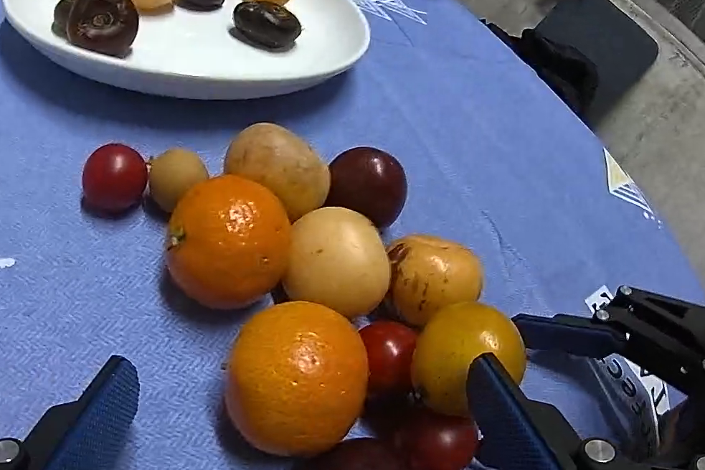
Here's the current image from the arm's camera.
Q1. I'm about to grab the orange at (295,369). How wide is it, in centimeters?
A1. From the image, the width of the orange at (295,369) is estimated at 3.9 centimeters.

